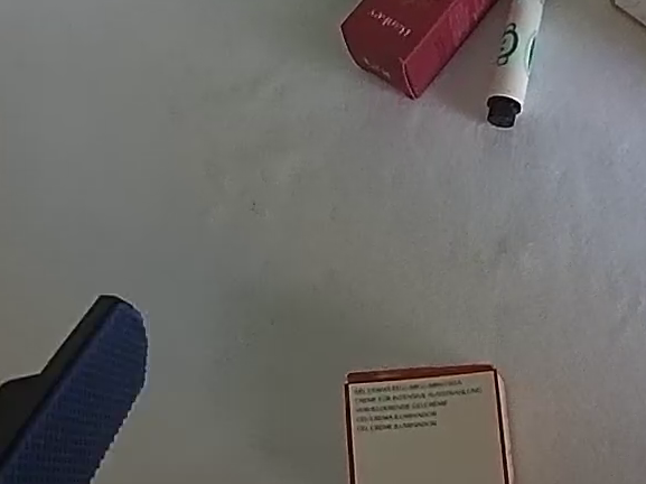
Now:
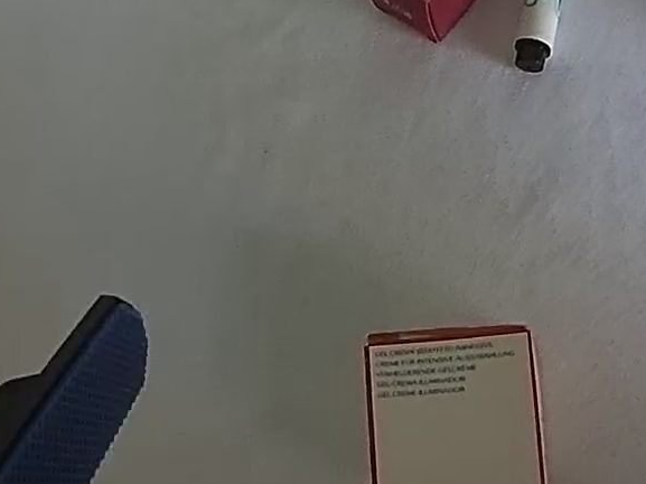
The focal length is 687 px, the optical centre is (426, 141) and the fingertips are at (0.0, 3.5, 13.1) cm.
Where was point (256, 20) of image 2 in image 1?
[245, 78]
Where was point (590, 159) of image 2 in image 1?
[559, 212]
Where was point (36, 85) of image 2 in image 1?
[33, 132]
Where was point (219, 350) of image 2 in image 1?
[210, 386]
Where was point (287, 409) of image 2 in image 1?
[273, 442]
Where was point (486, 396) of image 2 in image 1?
[456, 430]
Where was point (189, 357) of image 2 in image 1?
[181, 393]
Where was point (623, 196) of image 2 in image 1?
[589, 247]
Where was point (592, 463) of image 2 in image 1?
out of view
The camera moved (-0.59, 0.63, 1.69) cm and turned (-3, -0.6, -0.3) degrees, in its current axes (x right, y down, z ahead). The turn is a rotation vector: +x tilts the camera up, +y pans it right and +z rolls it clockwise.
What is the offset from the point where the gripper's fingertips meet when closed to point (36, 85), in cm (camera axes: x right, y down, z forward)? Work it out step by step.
Match in image 1: (33, 132)
Lens distortion: too large to triangulate
Estimated depth ~ 28.8 cm
Right of the camera ~ -18.5 cm
Down from the camera ~ -2.6 cm
From the fingertips = (right, down, depth) - fingertips = (-18.5, -2.6, 28.8) - (0.0, 3.5, 13.1) = (-18.5, -6.1, 15.7) cm
Is that point where the fingertips would close? no
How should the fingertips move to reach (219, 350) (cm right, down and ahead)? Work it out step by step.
Match in image 1: (210, 386)
Lens distortion: too large to triangulate
Estimated depth ~ 24.0 cm
Right of the camera ~ -7.7 cm
Down from the camera ~ 7.8 cm
From the fingertips = (right, down, depth) - fingertips = (-7.7, 7.8, 24.0) - (0.0, 3.5, 13.1) = (-7.7, 4.3, 10.9) cm
Is that point where the fingertips would close? no
